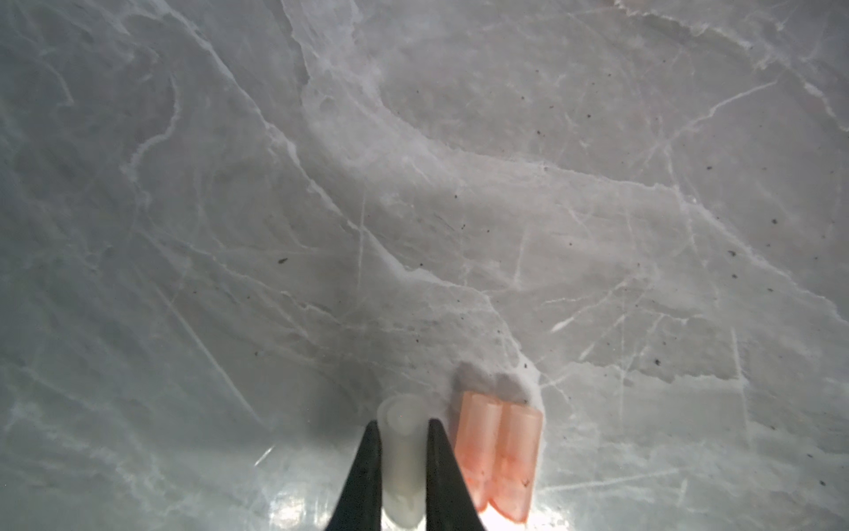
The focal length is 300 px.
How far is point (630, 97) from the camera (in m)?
0.138
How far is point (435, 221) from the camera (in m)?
0.126
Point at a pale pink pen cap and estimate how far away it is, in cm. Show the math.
Pixel: (514, 472)
Edges: (495, 460), (536, 466)
Span in the image = sqrt((536 - 495)^2 + (466 - 460)^2) = 41 px
Physical span: about 1.6 cm
Distance = focal length * physical span / span in the image = 300 * 1.6 / 41 = 11.7 cm
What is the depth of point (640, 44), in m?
0.140
